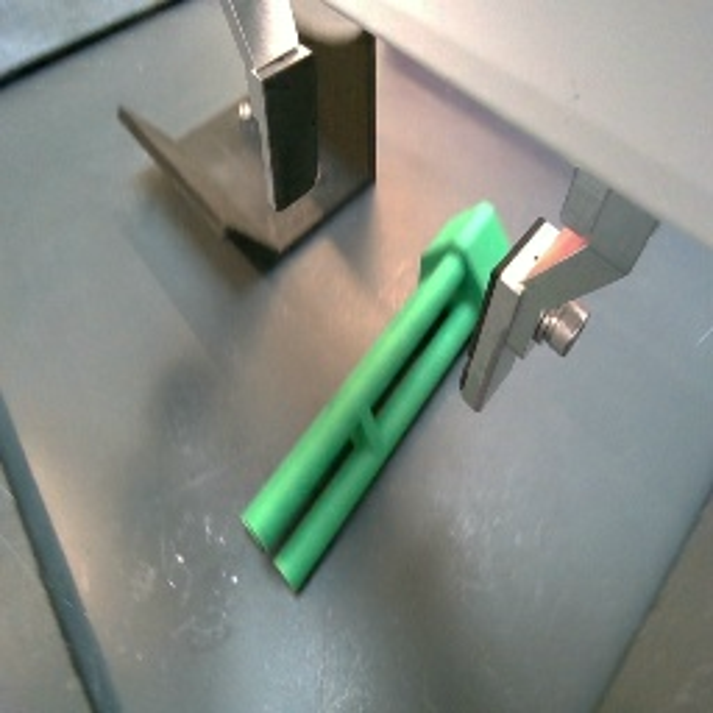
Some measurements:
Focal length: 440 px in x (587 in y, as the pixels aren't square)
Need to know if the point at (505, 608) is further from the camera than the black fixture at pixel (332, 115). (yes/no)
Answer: no
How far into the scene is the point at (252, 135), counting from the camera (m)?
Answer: 0.296 m
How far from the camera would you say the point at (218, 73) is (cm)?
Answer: 35.3 cm
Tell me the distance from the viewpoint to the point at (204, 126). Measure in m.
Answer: 0.304 m
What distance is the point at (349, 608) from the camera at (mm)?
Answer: 163 mm
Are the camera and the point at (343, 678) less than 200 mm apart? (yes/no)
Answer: yes
